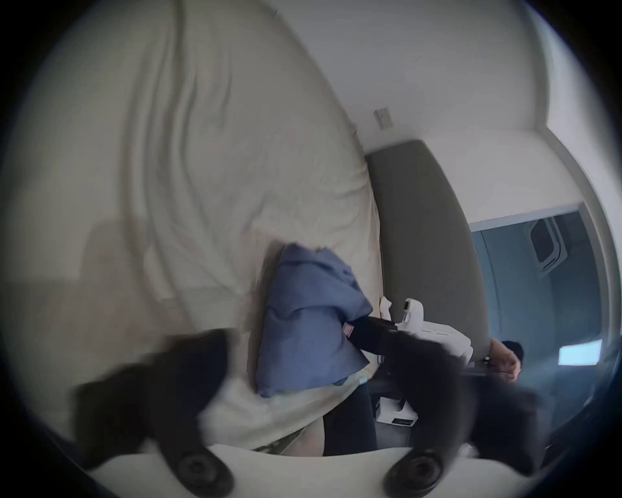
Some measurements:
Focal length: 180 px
1. pixel x=292, y=185 vs pixel x=216, y=141, which is further away
Pixel x=292, y=185.
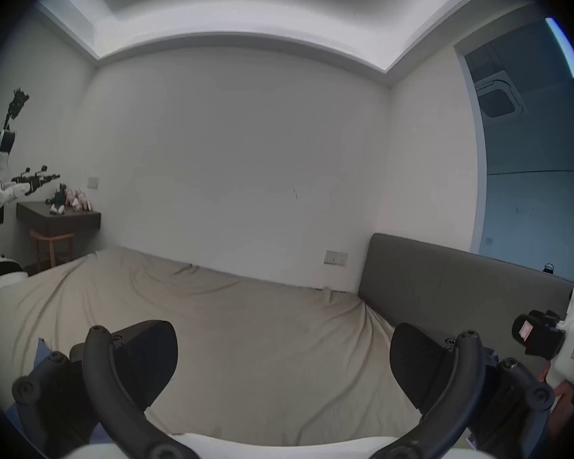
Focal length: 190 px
2. pixel x=357, y=357 vs pixel x=160, y=136, which is further away
Pixel x=160, y=136.
